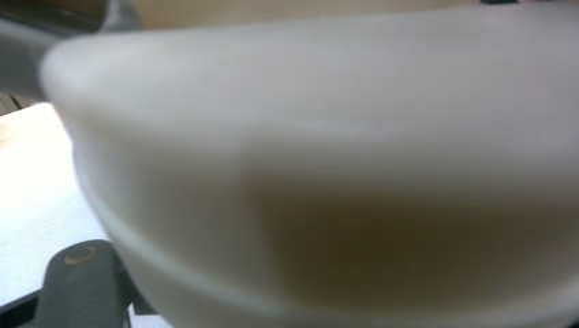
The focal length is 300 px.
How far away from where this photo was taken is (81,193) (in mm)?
169

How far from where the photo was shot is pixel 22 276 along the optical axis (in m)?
0.123

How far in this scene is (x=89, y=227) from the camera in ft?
0.484

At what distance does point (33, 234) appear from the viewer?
148 millimetres

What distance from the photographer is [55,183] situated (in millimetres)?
175

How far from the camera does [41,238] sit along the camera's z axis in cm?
14.6

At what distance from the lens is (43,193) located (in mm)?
169

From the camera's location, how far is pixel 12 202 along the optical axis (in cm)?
16.3
